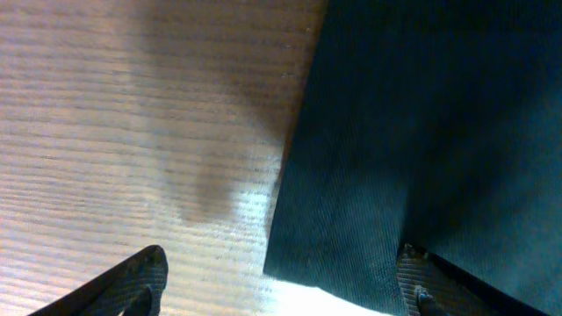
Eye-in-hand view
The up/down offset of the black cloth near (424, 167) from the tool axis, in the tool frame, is 1.2 inches up.
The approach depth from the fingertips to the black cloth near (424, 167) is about 0.3 inches.
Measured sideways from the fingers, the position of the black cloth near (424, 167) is 1.8 inches right.
